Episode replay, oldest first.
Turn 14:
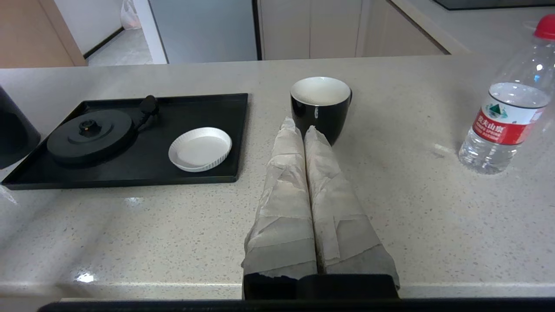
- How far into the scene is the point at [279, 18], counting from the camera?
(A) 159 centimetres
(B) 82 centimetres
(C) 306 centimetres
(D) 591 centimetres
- (A)
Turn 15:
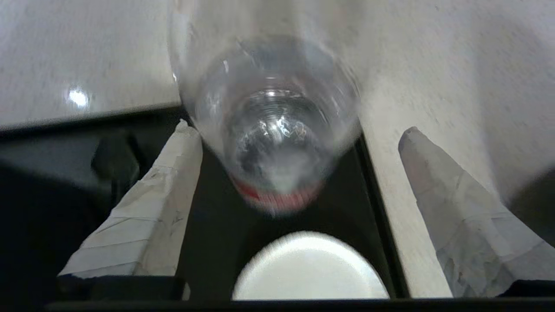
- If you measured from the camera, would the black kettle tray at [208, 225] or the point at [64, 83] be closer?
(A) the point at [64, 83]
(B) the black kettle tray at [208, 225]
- (B)
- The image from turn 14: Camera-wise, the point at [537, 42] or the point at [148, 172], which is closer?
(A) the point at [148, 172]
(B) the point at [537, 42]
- (B)
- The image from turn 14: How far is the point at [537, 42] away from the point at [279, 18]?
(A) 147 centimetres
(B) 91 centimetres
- (A)
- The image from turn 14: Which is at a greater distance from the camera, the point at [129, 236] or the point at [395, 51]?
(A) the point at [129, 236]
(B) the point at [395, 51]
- (B)
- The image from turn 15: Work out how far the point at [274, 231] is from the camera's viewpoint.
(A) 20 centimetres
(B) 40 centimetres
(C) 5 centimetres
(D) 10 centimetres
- (A)
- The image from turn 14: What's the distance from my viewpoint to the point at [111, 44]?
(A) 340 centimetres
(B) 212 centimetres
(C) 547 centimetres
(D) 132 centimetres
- (A)
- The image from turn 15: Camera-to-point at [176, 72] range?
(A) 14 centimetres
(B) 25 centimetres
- (B)
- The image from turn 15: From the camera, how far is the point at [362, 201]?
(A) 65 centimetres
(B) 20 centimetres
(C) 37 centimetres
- (B)
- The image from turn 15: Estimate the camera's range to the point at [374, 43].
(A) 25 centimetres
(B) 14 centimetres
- (A)
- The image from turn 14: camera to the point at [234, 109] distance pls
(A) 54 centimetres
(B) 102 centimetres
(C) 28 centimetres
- (A)
